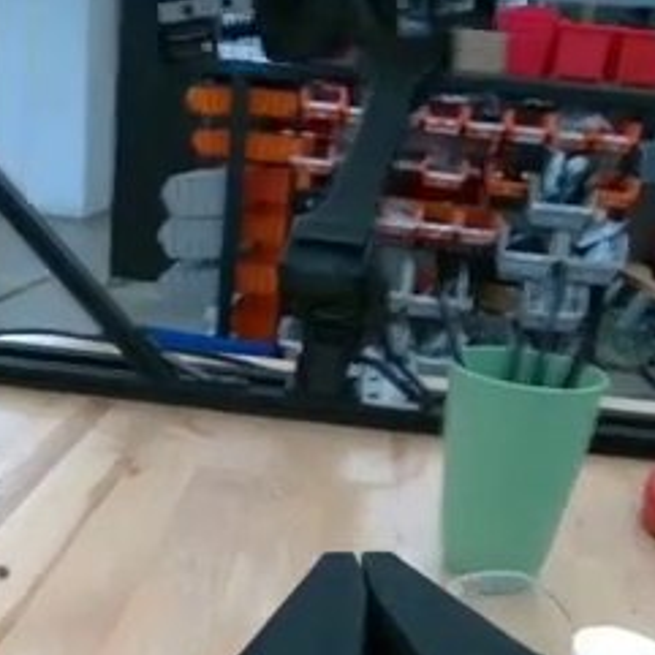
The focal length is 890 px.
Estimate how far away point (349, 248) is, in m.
0.707
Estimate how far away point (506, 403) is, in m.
0.462
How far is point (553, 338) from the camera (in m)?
2.226
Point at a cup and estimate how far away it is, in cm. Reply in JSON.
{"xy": [517, 428], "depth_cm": 46.6}
